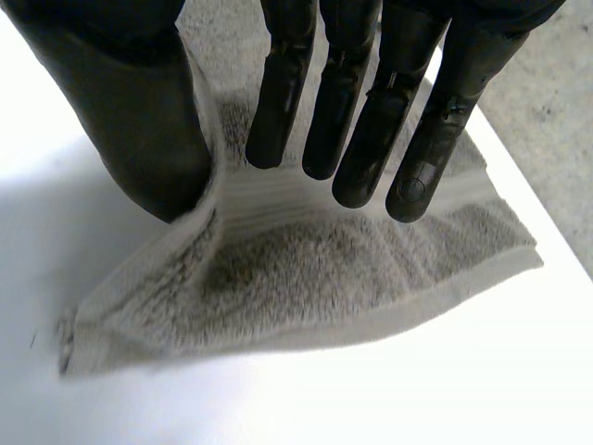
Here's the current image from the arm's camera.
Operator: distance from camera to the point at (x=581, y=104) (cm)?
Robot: 54.2 cm
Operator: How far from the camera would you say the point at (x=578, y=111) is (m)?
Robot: 0.546 m
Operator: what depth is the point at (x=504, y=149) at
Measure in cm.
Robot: 60.7 cm
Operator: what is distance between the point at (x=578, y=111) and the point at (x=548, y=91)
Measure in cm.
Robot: 5.3 cm
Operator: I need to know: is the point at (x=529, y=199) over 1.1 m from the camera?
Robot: No
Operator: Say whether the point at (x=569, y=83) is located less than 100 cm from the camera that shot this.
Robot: Yes
